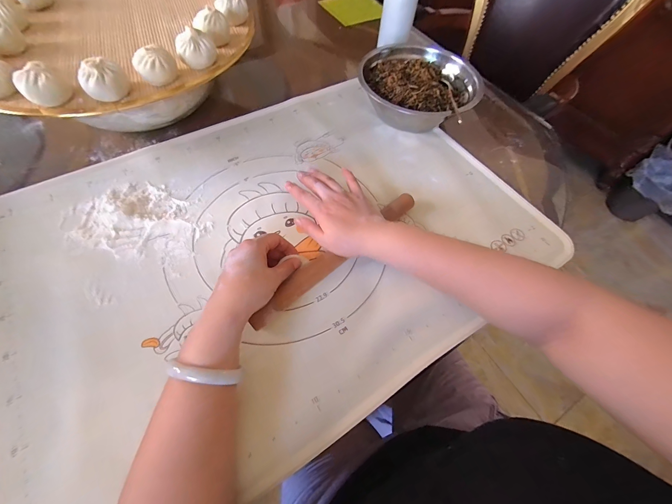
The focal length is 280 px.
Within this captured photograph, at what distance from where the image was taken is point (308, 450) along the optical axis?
0.277 meters

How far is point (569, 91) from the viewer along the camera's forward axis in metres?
0.809

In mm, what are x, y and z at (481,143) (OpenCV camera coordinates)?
(259, -193, 505)

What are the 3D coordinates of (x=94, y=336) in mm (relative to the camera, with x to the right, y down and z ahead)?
(-268, 94, 316)

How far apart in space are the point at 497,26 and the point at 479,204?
2.875 ft

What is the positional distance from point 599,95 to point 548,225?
145.0 cm

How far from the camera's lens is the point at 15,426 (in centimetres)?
27.3

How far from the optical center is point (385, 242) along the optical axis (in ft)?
1.056

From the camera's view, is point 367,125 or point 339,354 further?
point 367,125

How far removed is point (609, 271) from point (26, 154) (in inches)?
74.17

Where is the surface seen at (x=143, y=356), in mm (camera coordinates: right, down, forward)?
(-210, 114, 309)

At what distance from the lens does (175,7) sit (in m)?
0.442

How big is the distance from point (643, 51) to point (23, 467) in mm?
1980

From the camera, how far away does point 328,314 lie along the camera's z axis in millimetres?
341

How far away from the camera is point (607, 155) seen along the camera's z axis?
4.784ft

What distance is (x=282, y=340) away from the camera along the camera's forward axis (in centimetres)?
32.3

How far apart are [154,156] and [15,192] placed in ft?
0.596

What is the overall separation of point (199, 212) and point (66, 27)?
317 mm

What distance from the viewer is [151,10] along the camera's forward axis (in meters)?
0.433

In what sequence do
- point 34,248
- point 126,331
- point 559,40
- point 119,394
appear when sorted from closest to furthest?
1. point 119,394
2. point 126,331
3. point 34,248
4. point 559,40

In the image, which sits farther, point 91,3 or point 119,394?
point 91,3

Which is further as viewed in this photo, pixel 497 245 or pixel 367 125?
pixel 367 125

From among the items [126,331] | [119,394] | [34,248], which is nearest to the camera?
[119,394]
